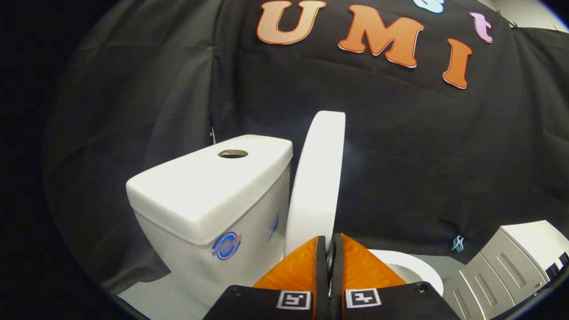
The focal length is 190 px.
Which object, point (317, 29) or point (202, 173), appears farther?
point (317, 29)

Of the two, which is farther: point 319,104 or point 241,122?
point 241,122

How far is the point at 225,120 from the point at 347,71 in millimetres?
763

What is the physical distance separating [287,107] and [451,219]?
137.8cm

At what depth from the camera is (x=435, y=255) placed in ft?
3.154

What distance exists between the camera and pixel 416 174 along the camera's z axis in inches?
35.12

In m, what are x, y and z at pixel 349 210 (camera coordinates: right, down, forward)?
(0.387, 0.365, 1.111)

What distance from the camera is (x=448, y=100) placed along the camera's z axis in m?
0.694

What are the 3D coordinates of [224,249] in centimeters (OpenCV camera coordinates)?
(-8.1, 12.3, 20.6)

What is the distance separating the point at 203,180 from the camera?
0.773ft

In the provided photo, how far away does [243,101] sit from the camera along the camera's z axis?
3.393 feet

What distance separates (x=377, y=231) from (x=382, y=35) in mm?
1367

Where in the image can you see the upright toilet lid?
[319,175]

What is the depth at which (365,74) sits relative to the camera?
788mm

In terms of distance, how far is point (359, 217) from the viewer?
3.645ft

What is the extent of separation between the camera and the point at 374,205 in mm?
1044

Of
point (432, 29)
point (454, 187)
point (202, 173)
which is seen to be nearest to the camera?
point (202, 173)

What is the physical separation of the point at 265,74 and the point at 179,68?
46.6 centimetres
